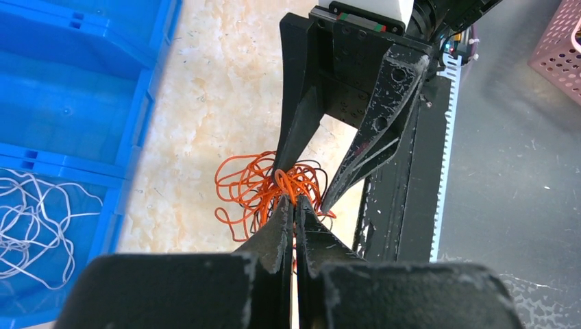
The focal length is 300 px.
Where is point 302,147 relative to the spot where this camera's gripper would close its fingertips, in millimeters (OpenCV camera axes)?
(6, -33, 97)

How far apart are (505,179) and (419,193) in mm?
163

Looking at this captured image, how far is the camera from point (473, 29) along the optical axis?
1.702ft

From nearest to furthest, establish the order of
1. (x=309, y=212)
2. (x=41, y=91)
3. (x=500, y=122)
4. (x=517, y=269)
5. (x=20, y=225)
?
(x=309, y=212), (x=20, y=225), (x=41, y=91), (x=517, y=269), (x=500, y=122)

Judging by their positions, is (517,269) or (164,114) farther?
(517,269)

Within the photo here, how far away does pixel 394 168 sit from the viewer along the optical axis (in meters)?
0.466

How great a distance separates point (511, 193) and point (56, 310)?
64.0 centimetres

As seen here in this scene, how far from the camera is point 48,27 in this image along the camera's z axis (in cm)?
31.3

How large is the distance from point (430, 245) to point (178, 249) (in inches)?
14.57

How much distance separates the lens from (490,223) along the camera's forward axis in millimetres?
476

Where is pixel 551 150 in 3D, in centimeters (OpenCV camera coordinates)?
(45.2, -2.5, 51.5)

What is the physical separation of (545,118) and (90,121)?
0.738 meters

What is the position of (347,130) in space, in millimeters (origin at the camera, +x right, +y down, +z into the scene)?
(81, -53, 463)

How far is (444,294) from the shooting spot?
0.104 ft

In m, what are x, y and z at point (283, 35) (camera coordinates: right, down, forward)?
(-0.007, -0.082, 0.188)

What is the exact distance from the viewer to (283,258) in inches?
3.04

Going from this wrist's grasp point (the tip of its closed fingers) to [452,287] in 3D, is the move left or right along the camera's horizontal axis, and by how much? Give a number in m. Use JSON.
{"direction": "right", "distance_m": 0.017}

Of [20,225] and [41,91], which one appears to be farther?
[41,91]

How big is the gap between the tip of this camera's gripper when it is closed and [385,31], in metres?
0.108

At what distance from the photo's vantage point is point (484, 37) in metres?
0.528

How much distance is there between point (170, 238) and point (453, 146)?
0.456m

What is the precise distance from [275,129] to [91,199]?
26.4 centimetres

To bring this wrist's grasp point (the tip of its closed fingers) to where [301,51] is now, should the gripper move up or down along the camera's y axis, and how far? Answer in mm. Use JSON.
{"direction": "up", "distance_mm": 91}

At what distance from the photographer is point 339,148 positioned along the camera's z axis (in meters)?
0.457

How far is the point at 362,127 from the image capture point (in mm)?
188

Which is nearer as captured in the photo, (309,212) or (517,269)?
(309,212)

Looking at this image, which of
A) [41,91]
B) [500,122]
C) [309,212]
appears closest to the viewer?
[309,212]
